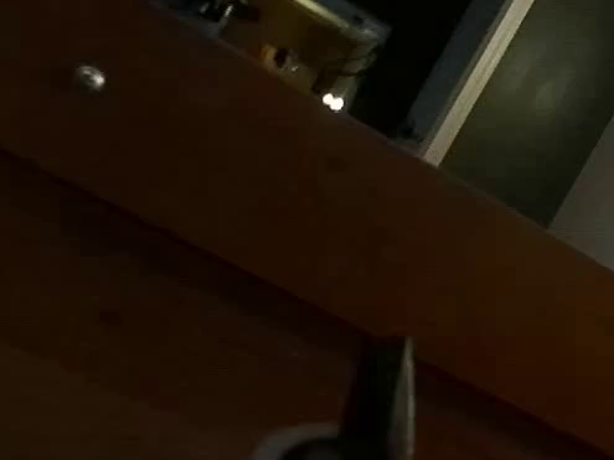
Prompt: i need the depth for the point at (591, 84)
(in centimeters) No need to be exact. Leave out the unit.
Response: 328

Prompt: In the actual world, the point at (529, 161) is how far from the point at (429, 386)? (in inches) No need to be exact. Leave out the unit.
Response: 130

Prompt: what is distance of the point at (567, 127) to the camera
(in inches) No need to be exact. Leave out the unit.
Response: 131

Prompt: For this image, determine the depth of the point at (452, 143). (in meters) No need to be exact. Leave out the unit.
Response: 3.41

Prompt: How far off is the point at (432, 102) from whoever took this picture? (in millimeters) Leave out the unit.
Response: 3379

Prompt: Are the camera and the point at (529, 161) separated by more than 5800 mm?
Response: no

